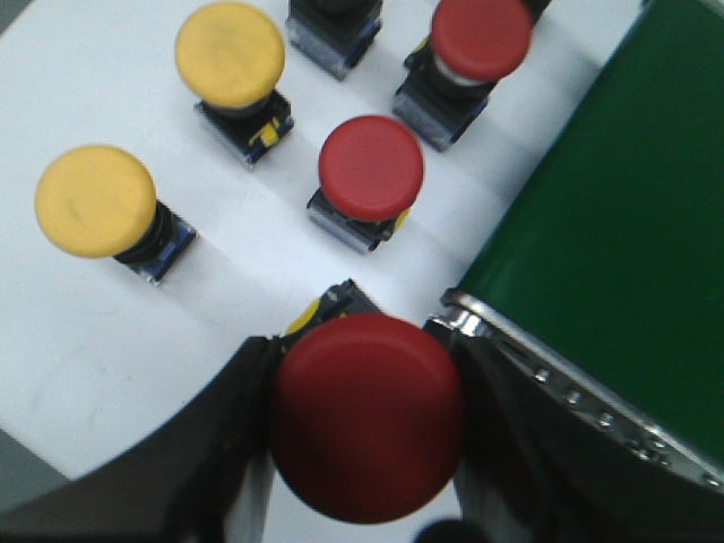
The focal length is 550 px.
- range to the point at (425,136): 274 mm
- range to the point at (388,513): 103 mm
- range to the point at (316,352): 106 mm
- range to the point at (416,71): 241 mm
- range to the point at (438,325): 198 mm
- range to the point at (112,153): 188 mm
